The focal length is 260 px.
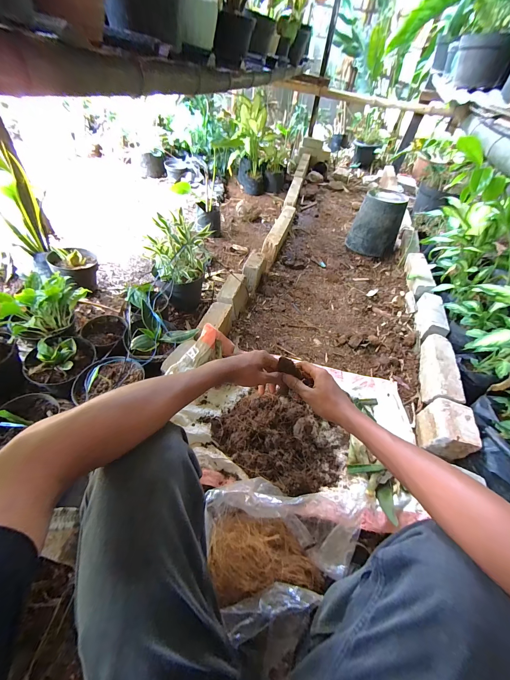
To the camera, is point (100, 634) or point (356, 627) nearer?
point (100, 634)

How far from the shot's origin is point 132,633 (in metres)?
0.255

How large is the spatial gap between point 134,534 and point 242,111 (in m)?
2.549

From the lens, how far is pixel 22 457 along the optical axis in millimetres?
204

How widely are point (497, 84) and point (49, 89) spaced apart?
205.7cm

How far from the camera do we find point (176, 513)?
0.289m

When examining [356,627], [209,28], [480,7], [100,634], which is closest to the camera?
[100,634]

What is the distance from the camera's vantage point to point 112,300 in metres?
1.157

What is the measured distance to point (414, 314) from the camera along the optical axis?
1244 mm

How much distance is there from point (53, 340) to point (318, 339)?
0.963 metres

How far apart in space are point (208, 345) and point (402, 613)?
0.718 m

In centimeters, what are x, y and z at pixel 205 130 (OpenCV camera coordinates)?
(-43.3, -182.4, 223.9)

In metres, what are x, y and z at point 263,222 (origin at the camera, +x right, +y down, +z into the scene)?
(0.061, -0.885, 1.933)

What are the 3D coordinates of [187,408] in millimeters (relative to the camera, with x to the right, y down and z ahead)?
(-204, 210, 784)

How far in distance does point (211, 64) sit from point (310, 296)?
94.2 centimetres

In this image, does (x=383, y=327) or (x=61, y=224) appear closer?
(x=383, y=327)

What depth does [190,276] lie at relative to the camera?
103.5 centimetres

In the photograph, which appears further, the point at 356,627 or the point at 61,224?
the point at 61,224

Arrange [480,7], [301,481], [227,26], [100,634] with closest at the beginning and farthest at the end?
[100,634], [301,481], [227,26], [480,7]

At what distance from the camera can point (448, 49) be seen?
1.708 m

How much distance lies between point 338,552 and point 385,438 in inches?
17.03

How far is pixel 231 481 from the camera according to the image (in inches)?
27.26

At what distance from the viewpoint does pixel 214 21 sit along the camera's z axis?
776 millimetres
